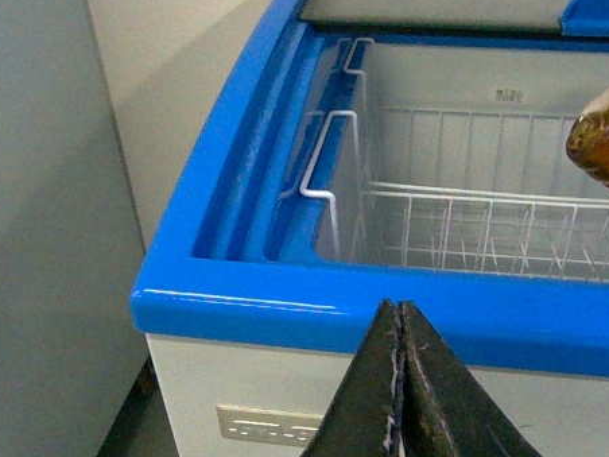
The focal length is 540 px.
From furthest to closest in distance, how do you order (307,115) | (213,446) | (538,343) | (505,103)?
1. (505,103)
2. (307,115)
3. (213,446)
4. (538,343)

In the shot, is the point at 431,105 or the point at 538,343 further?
the point at 431,105

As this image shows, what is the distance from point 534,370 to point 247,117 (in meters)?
0.20

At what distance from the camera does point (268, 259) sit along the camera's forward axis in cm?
27.3

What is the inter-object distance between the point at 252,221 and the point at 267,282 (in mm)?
67

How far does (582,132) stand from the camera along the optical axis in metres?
0.33

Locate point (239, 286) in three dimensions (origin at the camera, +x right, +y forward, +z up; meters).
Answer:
(-0.026, 0.223, -0.023)

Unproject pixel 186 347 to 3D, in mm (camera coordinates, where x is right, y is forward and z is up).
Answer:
(-50, 239, -51)

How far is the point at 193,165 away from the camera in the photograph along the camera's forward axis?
0.913 feet

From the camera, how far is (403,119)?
70.8cm

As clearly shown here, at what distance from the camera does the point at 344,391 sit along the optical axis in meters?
0.07

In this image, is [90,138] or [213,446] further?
[90,138]

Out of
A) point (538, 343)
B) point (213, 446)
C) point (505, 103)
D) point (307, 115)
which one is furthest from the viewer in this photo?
point (505, 103)

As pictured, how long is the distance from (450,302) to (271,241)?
108 millimetres

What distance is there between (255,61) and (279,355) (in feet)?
0.67

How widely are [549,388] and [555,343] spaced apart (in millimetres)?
30

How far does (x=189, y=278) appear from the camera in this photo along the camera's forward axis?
22.9 cm

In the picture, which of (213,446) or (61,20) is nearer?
(213,446)

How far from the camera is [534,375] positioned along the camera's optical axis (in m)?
0.21

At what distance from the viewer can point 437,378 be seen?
7.7 cm

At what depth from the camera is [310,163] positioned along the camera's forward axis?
36.6cm

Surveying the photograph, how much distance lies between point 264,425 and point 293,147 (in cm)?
16.3

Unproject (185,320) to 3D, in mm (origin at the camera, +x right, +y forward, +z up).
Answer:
(-49, 227, -37)
